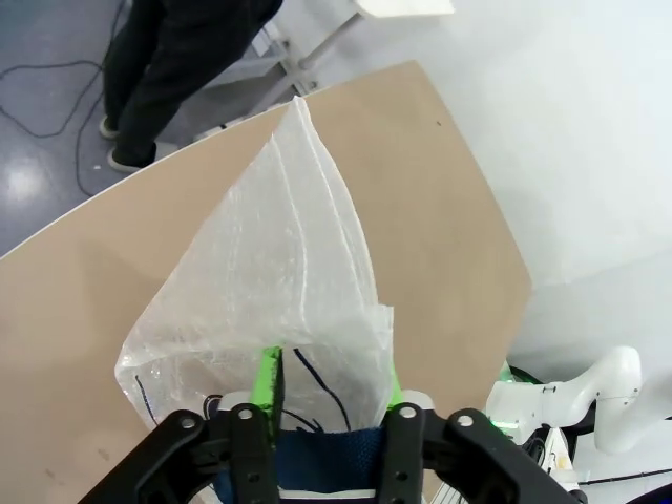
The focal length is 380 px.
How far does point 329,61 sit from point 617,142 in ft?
4.097

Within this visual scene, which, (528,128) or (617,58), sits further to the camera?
(528,128)

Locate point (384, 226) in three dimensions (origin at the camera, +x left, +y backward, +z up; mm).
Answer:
(-70, -540, 44)

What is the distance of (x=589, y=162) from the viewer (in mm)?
1139

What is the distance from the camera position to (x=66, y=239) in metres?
0.277

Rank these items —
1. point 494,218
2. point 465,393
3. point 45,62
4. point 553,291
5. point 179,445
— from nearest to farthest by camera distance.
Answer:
point 179,445, point 465,393, point 494,218, point 45,62, point 553,291

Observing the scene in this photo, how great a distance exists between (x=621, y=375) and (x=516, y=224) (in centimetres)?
91.9

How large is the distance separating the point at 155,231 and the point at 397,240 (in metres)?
0.339

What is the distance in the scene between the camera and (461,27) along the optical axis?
1.153 metres

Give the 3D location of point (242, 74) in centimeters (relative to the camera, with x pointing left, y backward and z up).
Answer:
(38.6, -141.2, 75.2)

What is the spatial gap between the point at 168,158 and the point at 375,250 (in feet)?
0.956

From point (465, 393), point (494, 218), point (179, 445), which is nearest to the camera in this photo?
point (179, 445)

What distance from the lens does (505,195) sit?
4.782 feet

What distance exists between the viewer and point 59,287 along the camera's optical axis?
266 millimetres

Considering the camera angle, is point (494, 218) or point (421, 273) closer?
point (421, 273)

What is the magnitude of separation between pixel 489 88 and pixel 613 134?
488 mm

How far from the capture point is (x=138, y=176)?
330 mm

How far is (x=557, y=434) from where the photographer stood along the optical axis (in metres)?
1.063

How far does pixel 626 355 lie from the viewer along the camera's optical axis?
702mm

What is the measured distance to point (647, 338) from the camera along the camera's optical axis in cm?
134.2

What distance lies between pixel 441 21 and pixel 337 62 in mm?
532

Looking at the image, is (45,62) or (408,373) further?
(45,62)

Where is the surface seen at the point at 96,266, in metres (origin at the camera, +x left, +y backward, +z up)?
(0.212, -0.291, -0.008)
